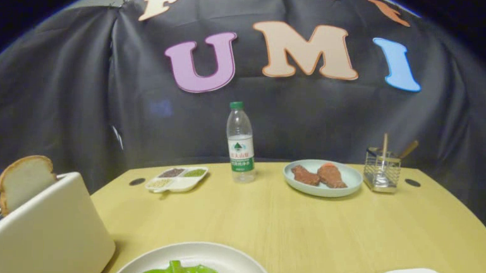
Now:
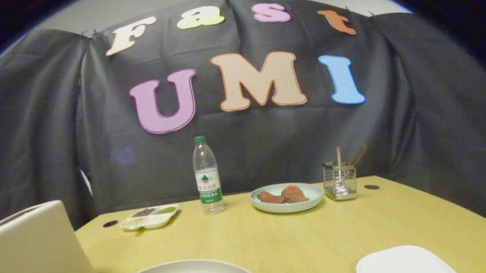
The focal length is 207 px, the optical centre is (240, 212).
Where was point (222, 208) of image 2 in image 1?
[253, 177]
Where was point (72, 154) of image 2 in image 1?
[103, 111]
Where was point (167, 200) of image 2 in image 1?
[199, 159]
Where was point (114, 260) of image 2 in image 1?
[134, 226]
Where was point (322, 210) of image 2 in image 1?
[357, 199]
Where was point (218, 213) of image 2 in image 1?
[248, 183]
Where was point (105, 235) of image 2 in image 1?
[130, 195]
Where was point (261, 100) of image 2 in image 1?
[308, 70]
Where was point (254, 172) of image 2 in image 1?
[293, 139]
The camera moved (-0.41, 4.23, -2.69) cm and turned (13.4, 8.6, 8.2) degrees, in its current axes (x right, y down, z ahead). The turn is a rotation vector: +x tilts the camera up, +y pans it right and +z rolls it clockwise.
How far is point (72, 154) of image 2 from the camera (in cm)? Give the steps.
Same point in image 1: (103, 111)
Lens distortion: too large to triangulate
Depth ~ 66.6 cm
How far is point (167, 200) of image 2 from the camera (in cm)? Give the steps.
Same point in image 1: (199, 159)
Lens distortion: too large to triangulate
Depth ~ 88.6 cm
